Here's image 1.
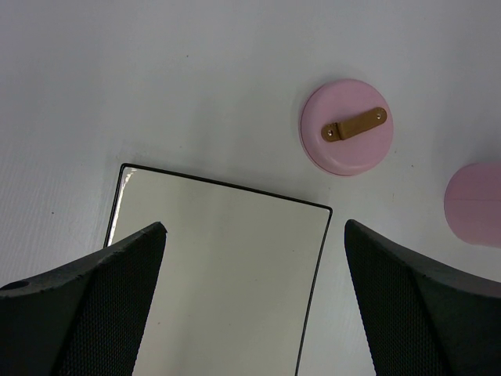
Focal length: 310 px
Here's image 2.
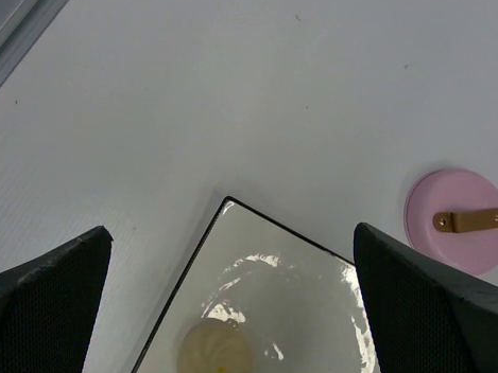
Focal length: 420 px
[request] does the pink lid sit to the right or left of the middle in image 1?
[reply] right
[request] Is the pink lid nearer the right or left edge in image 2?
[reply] right
